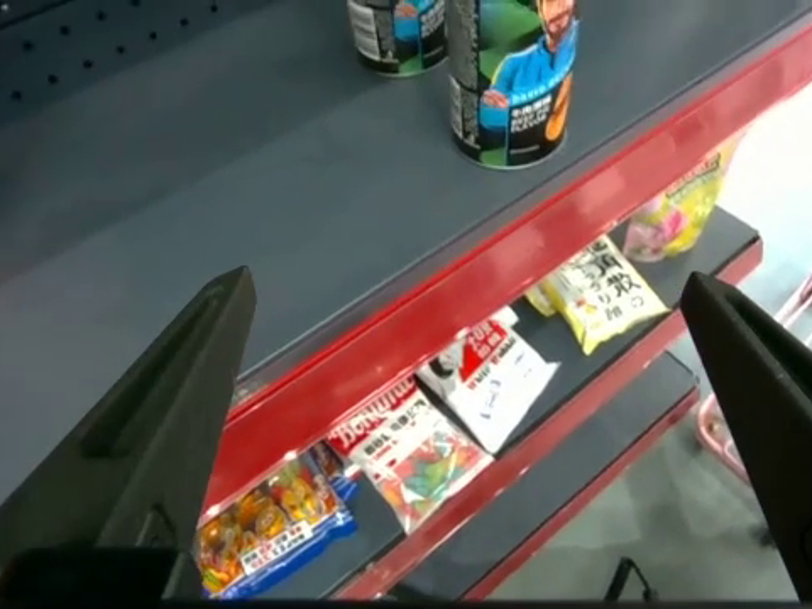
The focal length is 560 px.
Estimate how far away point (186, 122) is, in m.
0.37
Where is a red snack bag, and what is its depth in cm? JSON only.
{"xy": [418, 457], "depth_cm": 63.0}
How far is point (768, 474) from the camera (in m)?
0.10
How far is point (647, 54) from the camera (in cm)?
35.7
